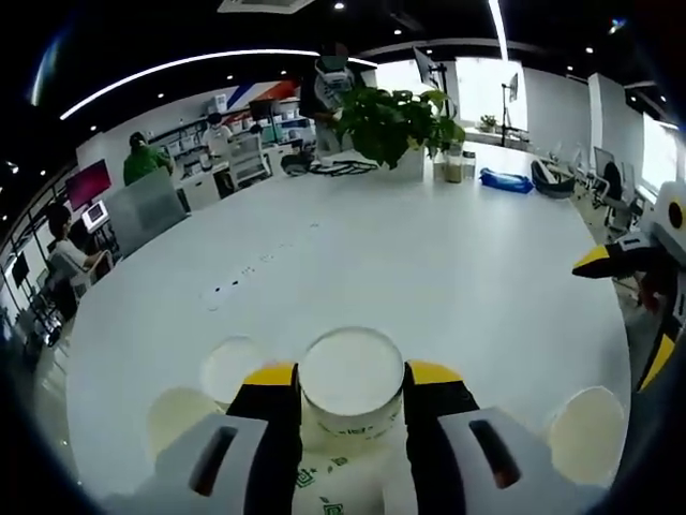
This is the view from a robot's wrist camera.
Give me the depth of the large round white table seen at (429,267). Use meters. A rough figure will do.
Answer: Approx. 0.31 metres
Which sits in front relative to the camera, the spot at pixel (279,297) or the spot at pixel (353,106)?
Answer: The spot at pixel (279,297)
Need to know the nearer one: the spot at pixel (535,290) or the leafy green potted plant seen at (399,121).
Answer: The spot at pixel (535,290)
